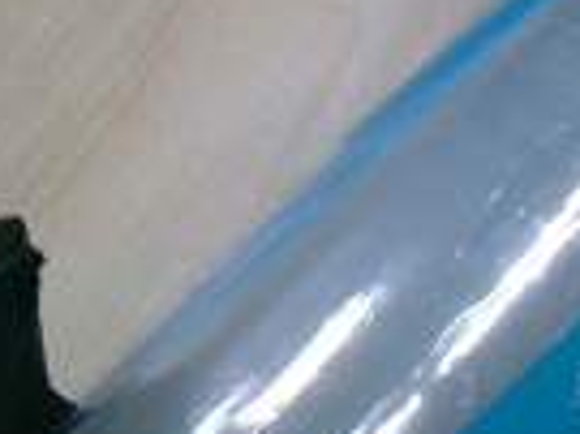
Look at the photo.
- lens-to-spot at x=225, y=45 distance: 148 mm.
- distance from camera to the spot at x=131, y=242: 143 mm.
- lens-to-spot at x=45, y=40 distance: 152 mm.
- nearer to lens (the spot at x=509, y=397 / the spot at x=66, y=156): The spot at x=509, y=397.
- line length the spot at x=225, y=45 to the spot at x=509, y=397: 87 mm.
